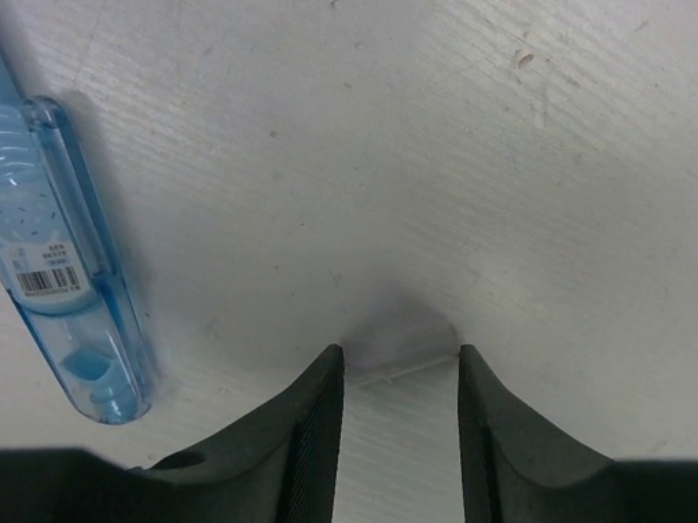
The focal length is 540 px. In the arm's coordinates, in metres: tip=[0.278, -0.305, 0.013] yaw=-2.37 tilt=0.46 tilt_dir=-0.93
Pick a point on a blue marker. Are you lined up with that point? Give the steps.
Blue marker: at (43, 231)
Where the gripper would land: (396, 372)
Gap right in the image ≈ -0.078 m
Gap up in the image ≈ 0.048 m
Image right, in the arm's axes = (cos(yaw), sin(yaw)) = (cos(-2.37), sin(-2.37)) = (-0.717, -0.697)
Image up, in the arm's axes = (-sin(yaw), cos(yaw)) = (0.697, -0.717)
Move = gap right × image right + gap up × image up = -0.078 × (-0.717, -0.697) + 0.048 × (0.697, -0.717) = (0.089, 0.020) m
New position = tip + move = (0.278, -0.305) + (0.089, 0.020) = (0.367, -0.285) m
Length of the move = √(0.089² + 0.020²) = 0.091 m
Lined up (within 0.02 m)? 0.091 ≥ 0.02, so no
